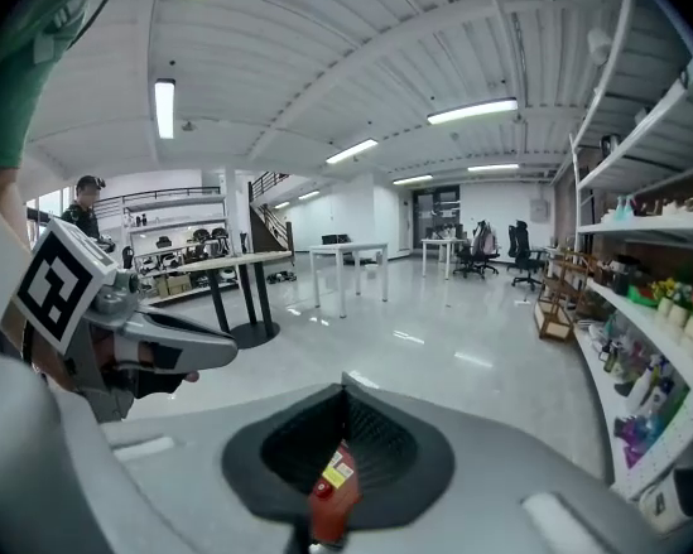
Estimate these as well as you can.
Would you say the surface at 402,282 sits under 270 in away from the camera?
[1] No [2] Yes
[2]
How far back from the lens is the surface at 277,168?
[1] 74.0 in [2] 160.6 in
[2]
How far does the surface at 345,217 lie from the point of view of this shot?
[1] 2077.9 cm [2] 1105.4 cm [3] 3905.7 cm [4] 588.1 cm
[4]
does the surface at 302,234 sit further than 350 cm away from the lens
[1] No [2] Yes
[2]
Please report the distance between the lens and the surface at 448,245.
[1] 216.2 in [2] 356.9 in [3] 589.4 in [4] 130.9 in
[4]
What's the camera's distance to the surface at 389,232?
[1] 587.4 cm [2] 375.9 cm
[1]
